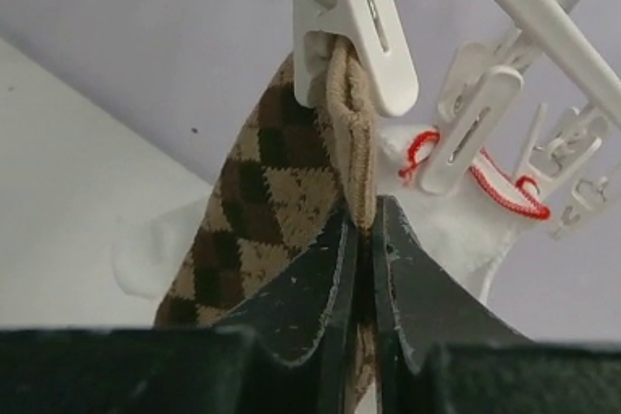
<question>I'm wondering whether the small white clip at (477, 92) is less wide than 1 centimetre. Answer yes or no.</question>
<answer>no</answer>
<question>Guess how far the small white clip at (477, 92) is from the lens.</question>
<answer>205 millimetres</answer>
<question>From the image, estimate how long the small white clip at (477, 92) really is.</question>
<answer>48 millimetres</answer>
